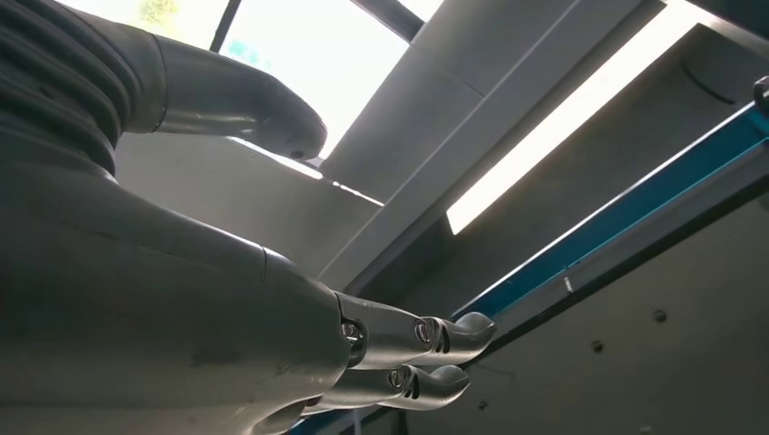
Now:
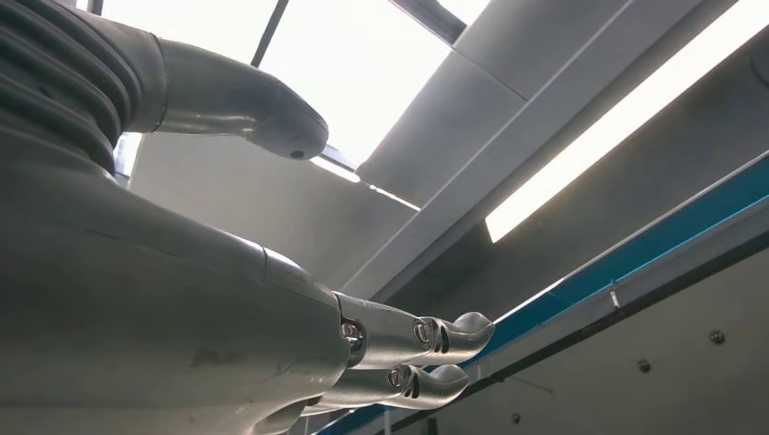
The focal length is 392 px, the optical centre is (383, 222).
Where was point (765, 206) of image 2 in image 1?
[695, 192]
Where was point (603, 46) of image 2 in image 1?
[553, 44]
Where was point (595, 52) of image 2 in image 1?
[546, 49]
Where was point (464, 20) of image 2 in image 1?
[421, 16]
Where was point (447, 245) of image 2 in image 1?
[411, 239]
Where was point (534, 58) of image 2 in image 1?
[489, 55]
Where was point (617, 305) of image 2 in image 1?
[570, 290]
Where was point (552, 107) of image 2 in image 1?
[508, 102]
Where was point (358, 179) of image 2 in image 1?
[321, 176]
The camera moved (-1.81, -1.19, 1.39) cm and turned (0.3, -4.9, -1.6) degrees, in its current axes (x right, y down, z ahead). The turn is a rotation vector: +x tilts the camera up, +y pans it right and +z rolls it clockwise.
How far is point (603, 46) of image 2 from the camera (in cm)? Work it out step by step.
In image 1: (553, 44)
Lens distortion: small
Without the rotation = (553, 44) rotated by (-0.3, 4.9, 1.6) degrees = (599, 44)
Disparity in x = 599 - 603 = -4 px, too small to triangulate
Depth ≈ 206.6 cm
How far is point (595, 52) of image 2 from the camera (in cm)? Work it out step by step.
In image 1: (546, 49)
Lens distortion: small
Without the rotation = (546, 49) rotated by (-0.3, 4.9, 1.6) degrees = (591, 50)
Disparity in x = 591 - 595 = -4 px, too small to triangulate
Depth ≈ 208.3 cm
